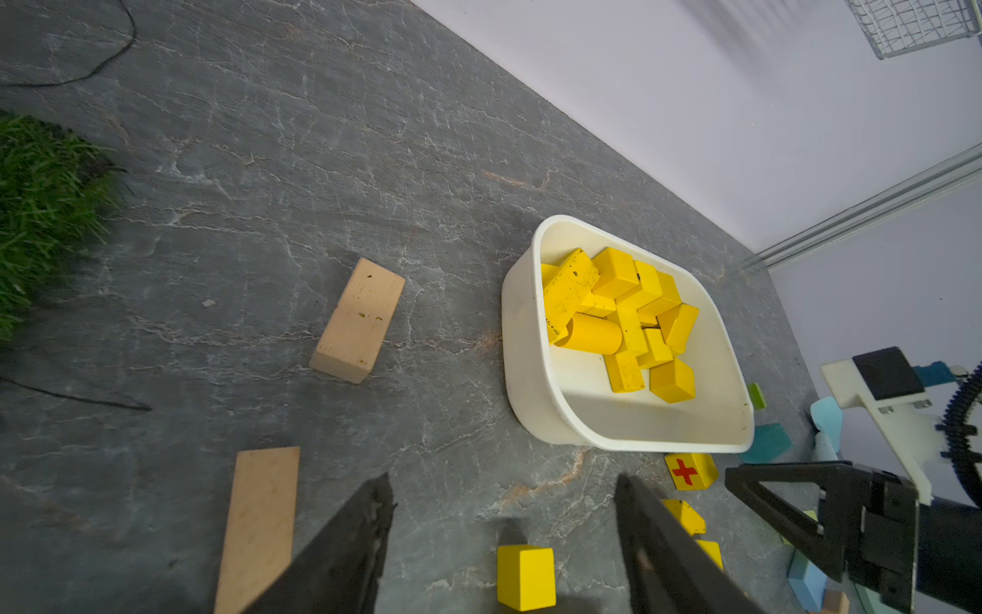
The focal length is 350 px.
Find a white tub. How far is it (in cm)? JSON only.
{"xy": [547, 399], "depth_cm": 20.5}
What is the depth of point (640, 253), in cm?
31.5
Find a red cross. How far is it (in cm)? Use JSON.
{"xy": [683, 472], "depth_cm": 31.3}
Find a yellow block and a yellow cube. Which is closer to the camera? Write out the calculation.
Yellow block: pixel (527, 566), depth ≈ 19.2 cm
Yellow cube: pixel (615, 263), depth ≈ 29.4 cm
Depths: 19.2 < 29.4
Closer to the camera: yellow block
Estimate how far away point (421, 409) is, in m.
0.22
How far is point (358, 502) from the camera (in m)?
0.08
